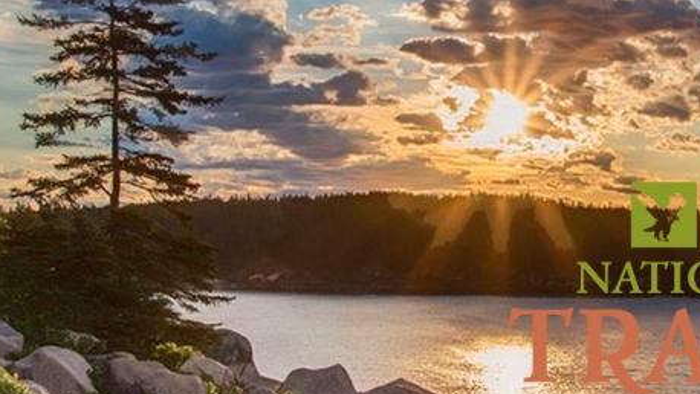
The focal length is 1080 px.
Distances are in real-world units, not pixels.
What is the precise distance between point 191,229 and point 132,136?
5.01m

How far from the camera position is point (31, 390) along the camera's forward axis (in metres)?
19.7

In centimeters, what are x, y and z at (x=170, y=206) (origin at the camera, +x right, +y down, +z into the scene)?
(-684, 39, 4463)

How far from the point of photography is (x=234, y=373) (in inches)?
1273

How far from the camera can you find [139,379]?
82.4ft

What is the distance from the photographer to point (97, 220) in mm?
41416

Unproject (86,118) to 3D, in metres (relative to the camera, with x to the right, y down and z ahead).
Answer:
(-10.09, -3.10, 45.19)

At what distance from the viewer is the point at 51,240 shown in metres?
36.9

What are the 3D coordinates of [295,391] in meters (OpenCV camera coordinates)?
(-1.33, 5.11, 29.25)

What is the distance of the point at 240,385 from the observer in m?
29.7

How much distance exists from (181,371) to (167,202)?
1593 centimetres

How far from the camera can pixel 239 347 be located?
4095 cm

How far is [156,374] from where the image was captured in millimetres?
25432

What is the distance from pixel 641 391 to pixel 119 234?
4687 centimetres

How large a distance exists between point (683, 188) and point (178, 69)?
3573 centimetres

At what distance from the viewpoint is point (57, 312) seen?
118 ft
